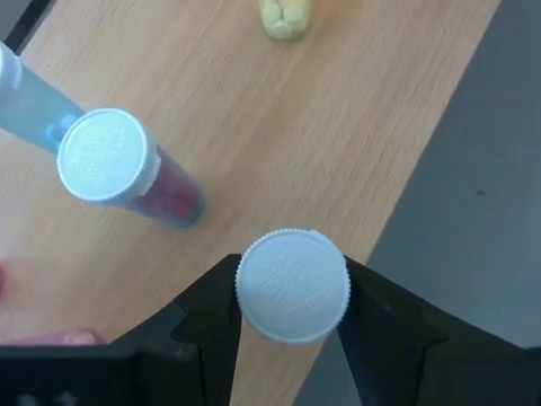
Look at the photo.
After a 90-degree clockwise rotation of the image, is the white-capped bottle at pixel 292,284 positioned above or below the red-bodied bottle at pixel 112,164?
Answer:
below
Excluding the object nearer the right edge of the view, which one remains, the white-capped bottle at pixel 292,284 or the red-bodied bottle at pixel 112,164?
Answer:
the red-bodied bottle
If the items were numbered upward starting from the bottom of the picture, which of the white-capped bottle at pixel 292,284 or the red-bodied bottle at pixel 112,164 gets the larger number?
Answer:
the red-bodied bottle
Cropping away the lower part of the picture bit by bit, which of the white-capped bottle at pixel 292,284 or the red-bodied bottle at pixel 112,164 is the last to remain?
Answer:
the red-bodied bottle
